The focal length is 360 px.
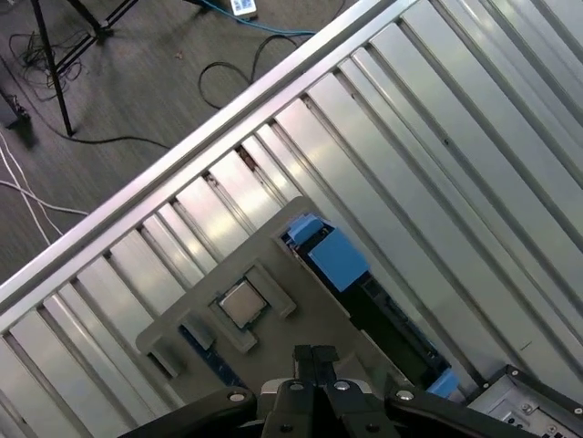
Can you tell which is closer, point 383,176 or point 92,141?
point 383,176

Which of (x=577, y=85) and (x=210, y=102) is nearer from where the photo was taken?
(x=577, y=85)

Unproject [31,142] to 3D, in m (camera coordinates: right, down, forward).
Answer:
(-0.850, -0.264, 1.179)

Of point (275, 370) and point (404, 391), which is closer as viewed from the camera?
point (404, 391)

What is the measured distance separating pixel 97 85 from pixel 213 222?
3.639 ft

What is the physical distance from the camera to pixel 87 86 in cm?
118.2

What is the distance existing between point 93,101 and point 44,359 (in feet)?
3.549

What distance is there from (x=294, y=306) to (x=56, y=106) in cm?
124.2

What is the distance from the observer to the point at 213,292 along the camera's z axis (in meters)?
0.328

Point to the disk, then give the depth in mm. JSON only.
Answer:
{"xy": [333, 261], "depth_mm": 183}

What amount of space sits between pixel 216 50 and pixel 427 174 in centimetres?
106.7

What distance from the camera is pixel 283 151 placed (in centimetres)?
34.5

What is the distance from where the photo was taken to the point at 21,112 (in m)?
1.124

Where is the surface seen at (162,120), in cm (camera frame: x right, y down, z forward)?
(-41.8, -33.7, 118.9)

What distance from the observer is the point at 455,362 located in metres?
0.340

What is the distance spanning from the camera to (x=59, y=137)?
1181mm

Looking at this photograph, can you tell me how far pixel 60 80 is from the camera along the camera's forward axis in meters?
1.185

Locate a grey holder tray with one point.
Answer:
(305, 274)

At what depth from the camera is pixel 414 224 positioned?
0.346 metres
